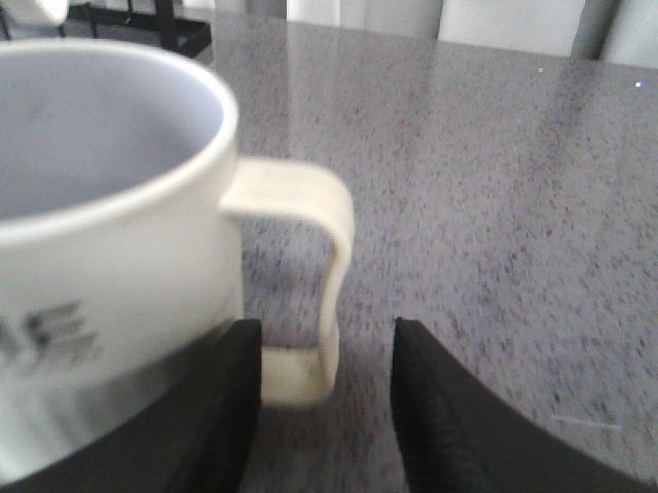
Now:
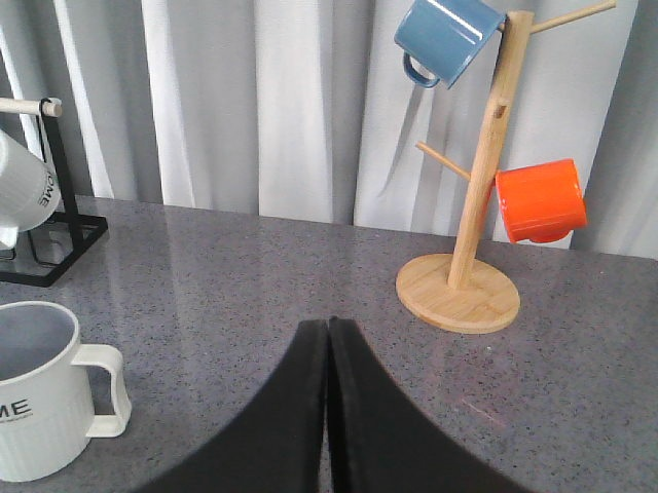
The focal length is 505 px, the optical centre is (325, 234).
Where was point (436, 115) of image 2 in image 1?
out of view
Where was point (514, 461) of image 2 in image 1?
out of view
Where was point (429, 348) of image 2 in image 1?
out of view
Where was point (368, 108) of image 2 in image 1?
out of view
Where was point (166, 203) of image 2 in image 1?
[290, 18]
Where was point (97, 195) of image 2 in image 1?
[191, 5]
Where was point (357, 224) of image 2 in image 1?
[611, 60]
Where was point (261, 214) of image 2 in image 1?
[440, 40]
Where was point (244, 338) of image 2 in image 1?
[497, 219]
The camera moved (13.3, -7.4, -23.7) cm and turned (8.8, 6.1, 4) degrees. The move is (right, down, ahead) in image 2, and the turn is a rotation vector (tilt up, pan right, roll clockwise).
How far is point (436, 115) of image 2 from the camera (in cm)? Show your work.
Match in image 1: out of view, so can't triangulate
Estimated depth ≈ 59.6 cm
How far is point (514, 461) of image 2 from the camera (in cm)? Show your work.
Match in image 1: out of view, so can't triangulate
Estimated depth ≈ 38.6 cm
